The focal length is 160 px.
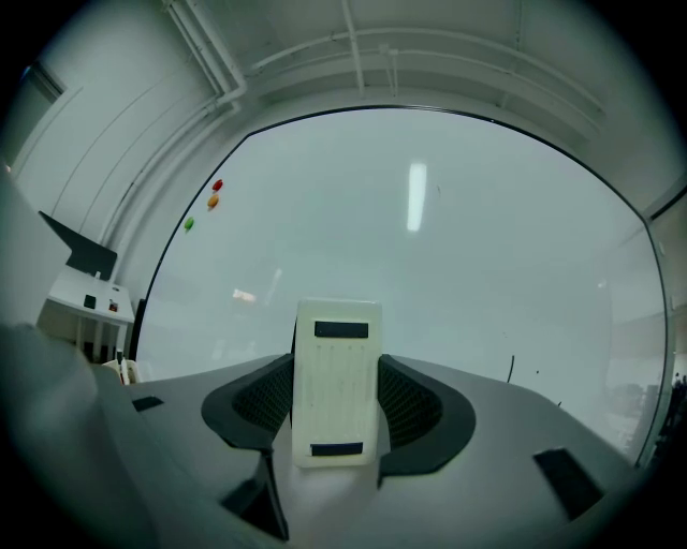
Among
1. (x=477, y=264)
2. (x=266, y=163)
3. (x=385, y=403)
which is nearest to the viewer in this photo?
(x=385, y=403)

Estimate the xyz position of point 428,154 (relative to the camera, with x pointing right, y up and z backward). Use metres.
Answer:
(0.108, 0.150, -0.161)

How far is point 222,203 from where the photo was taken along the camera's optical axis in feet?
0.813

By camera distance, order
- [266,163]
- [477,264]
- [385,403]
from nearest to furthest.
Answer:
[385,403], [477,264], [266,163]

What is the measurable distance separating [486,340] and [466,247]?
0.076 meters

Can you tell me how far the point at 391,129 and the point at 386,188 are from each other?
0.144 m

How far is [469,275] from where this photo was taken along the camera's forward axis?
0.110m

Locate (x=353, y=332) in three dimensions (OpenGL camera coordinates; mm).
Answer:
(7, -34, -92)

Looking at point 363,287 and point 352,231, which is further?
point 352,231

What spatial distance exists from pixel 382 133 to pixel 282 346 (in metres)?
0.308

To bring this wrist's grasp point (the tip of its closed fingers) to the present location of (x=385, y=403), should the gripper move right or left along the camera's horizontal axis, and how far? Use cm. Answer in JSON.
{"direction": "right", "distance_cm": 3.2}

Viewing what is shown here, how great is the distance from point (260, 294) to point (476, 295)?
0.631 ft

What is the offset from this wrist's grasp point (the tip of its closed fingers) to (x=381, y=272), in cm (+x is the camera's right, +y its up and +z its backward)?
(3.9, 5.5, -2.3)

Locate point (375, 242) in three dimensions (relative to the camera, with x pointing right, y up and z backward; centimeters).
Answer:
(2.9, 2.8, -14.0)

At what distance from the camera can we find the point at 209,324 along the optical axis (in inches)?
6.32

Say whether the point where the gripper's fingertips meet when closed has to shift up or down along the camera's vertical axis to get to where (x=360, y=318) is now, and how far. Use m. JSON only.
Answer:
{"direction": "up", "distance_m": 0.027}

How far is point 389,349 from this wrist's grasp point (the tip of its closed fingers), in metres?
0.041

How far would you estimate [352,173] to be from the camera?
178 millimetres

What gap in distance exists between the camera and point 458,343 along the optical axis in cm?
9.7

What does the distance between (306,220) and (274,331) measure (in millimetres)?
118

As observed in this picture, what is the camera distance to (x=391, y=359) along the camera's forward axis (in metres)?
0.085

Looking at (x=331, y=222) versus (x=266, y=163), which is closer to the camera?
(x=331, y=222)

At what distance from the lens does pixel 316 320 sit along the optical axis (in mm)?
92

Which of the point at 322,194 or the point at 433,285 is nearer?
the point at 433,285

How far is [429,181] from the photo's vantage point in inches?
5.80

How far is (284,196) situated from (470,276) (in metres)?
0.223

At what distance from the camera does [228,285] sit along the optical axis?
0.560ft
